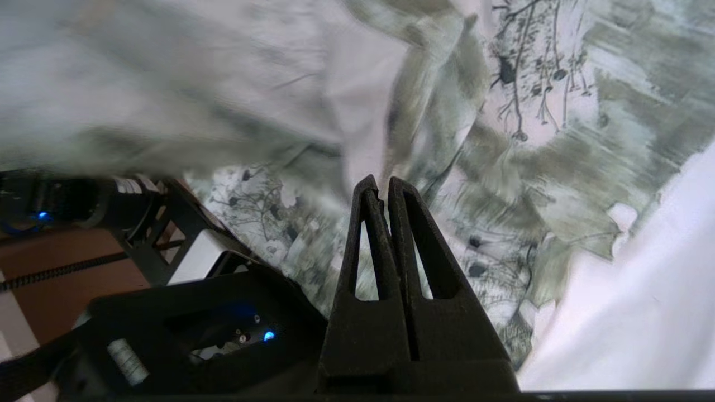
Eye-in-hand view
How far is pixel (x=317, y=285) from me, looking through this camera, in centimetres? 43.7 cm
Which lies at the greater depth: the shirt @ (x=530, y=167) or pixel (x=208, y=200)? pixel (x=208, y=200)
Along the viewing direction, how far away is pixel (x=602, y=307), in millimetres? 264 mm
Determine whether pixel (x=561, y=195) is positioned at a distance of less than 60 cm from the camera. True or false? true
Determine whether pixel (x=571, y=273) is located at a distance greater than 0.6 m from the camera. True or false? false
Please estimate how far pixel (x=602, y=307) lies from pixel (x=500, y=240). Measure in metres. 0.085 m
